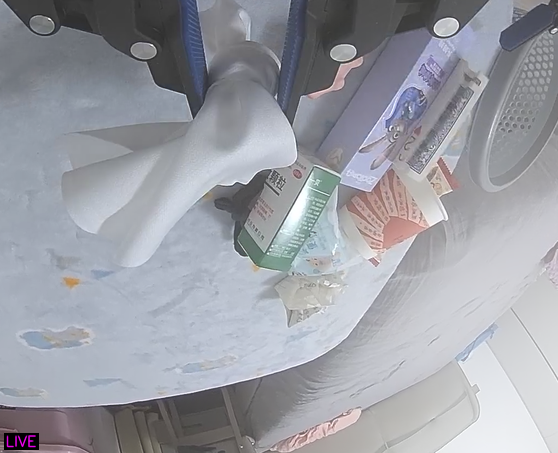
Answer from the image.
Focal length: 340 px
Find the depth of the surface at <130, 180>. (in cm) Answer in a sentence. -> Its depth is about 10.0 cm.
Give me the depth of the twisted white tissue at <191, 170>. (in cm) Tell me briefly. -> 10.3 cm, roughly.
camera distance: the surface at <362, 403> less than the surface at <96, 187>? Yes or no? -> no
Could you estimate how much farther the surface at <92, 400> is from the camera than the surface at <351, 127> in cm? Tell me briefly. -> 22.0 cm, approximately.
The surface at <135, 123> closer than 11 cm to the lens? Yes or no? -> no
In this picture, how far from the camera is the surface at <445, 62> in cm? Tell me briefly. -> 19.2 cm or so.
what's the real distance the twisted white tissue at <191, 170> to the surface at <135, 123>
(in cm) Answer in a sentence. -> It's about 9.9 cm.
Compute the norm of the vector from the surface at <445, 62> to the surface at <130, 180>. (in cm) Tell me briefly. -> roughly 21.3 cm
